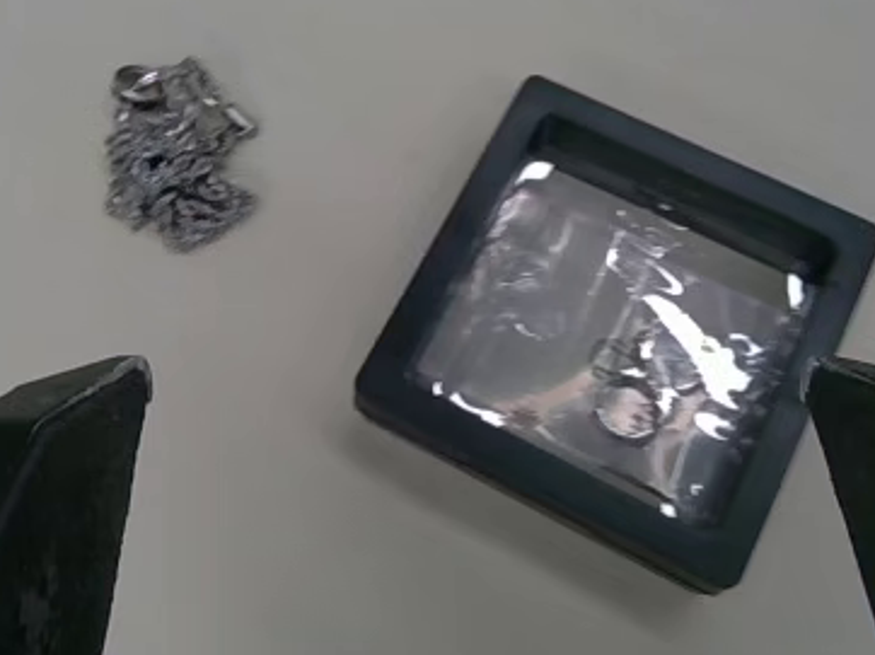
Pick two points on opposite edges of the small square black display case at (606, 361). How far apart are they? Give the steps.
Real size: about 7.1 cm
Edge pixels: (534, 506), (711, 152)
Size in the image = sqrt((711 - 534)^2 + (506 - 152)^2) = 396 px
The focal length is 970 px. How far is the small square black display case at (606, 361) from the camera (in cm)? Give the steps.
Distance from the camera = focal length * real size / size in the image = 970 * 7.1 / 396 = 17.4 cm
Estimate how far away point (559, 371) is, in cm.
17.2
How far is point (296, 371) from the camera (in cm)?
17.6
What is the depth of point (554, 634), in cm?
15.8
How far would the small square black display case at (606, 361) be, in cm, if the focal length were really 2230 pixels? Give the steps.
Distance from the camera = focal length * real size / size in the image = 2230 * 7.1 / 396 = 40.0 cm
